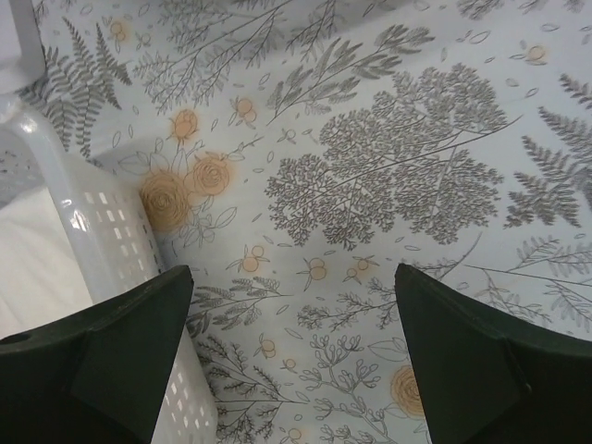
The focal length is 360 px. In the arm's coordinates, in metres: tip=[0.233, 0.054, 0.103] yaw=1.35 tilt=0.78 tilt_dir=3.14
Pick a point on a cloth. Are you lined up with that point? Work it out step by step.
Cloth: at (43, 290)
Spot straight below the gripper: (325, 239)
Offset right in the image: about -0.180 m
Offset up in the image: about -0.033 m
Image right, in the arm's axes = (cos(yaw), sin(yaw)) = (cos(1.35), sin(1.35)) = (0.219, 0.976)
Image up, in the arm's axes = (-sin(yaw), cos(yaw)) = (-0.976, 0.219)
Move = offset right * image right + offset up * image up = -0.180 * (0.219, 0.976) + (-0.033) * (-0.976, 0.219) = (-0.007, -0.183) m
Target = tip + move = (0.233, 0.054) + (-0.007, -0.183) = (0.226, -0.129) m
Length of the move = sqrt((-0.007)^2 + (-0.183)^2) = 0.183 m
Lined up (within 0.02 m)? 0.183 >= 0.02, so no
